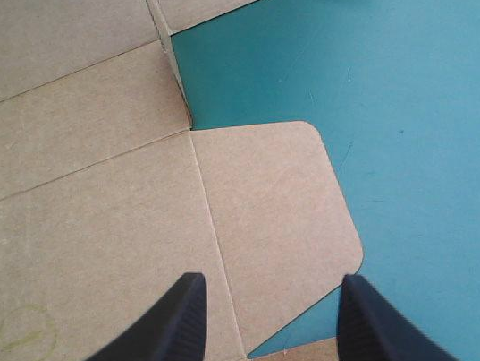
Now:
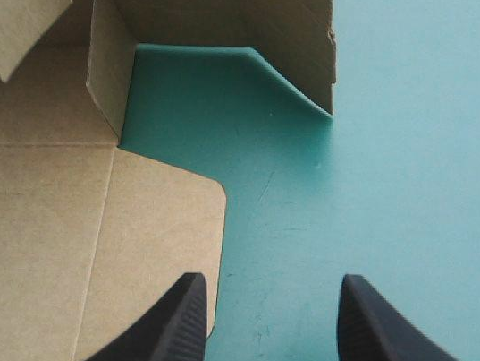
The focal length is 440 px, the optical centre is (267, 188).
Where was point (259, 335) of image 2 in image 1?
hidden
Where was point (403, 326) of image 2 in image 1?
on the gripper
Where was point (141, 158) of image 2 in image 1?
[215, 127]
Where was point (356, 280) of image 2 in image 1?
on the gripper
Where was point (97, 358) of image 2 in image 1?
on the gripper
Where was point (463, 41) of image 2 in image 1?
out of view
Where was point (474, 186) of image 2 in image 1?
out of view
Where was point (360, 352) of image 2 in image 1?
on the gripper
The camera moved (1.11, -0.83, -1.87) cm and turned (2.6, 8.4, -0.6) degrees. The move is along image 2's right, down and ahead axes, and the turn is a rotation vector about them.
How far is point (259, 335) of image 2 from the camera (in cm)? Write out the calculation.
Same point in image 1: hidden, so can't triangulate
Estimated depth ≈ 30.9 cm
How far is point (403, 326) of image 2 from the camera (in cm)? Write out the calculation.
Same point in image 1: it moves with the camera, so can't triangulate
Estimated depth ≈ 9.2 cm
